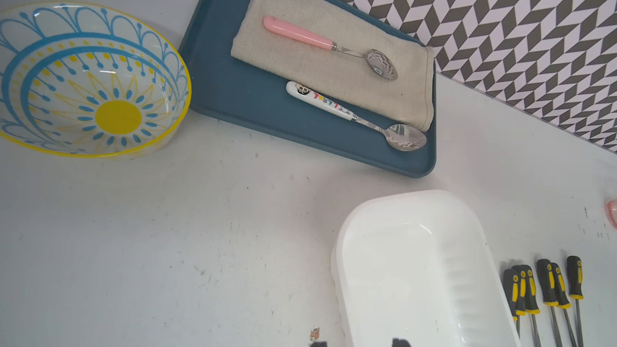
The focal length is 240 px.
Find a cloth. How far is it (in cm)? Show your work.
Position in the image: (340, 75)
Opposite edges: (246, 13), (431, 92)
Span in the image = sqrt((431 - 246)^2 + (92 - 13)^2) = 201 px
True span ≈ 27.4 cm
Distance = focal length * true span / span in the image = 240 * 27.4 / 201 = 32.7 cm
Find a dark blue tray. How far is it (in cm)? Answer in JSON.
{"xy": [230, 84], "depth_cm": 28.3}
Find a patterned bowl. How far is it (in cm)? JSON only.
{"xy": [87, 83], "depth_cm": 22.6}
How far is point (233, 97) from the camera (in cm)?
27.9
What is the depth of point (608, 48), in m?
0.38
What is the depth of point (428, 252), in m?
0.31
